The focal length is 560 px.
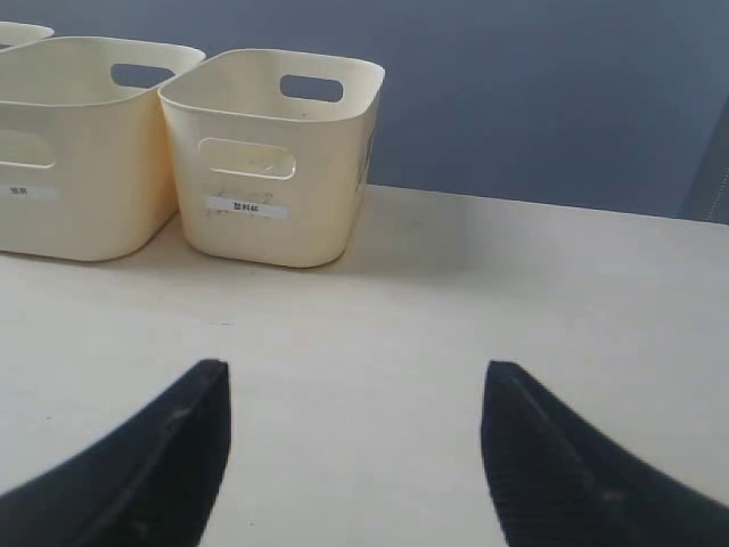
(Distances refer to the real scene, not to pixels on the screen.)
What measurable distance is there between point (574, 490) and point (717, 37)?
93.4 cm

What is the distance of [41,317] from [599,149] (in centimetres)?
80.9

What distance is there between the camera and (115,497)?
68mm

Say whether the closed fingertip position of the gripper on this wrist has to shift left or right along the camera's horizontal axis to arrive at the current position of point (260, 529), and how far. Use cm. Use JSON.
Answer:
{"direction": "left", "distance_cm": 5.3}

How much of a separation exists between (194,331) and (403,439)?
18.1cm

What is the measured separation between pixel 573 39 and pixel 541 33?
4.7 cm

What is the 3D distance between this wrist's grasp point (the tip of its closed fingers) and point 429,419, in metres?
0.265

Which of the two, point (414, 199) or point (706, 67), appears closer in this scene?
point (414, 199)

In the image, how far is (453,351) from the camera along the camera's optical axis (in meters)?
0.431

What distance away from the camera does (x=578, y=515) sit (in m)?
0.076

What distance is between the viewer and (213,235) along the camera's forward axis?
50.2 centimetres

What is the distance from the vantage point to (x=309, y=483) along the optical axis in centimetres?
32.2

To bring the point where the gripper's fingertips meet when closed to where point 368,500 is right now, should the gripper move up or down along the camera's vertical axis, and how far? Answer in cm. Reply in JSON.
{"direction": "down", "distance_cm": 10.8}

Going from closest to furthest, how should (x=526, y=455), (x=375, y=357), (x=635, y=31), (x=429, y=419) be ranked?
(x=526, y=455), (x=429, y=419), (x=375, y=357), (x=635, y=31)

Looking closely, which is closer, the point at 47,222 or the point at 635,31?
the point at 47,222

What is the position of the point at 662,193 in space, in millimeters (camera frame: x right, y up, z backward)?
(498, 95, -943)

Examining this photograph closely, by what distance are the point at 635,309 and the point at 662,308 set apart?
27 mm

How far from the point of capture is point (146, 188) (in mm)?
496

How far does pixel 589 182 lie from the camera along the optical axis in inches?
36.86

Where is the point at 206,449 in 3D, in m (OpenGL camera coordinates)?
(-0.028, -0.036, -0.101)

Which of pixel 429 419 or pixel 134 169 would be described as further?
pixel 134 169

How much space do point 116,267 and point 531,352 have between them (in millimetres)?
357

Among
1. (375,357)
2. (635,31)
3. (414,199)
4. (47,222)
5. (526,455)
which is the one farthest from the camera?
(635,31)

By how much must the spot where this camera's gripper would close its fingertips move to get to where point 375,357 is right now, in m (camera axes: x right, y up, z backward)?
(0.010, -0.048, -0.298)

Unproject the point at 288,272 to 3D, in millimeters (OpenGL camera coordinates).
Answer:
(-67, -21, -509)

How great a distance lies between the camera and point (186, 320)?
1.441 feet

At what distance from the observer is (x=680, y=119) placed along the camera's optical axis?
0.871 metres
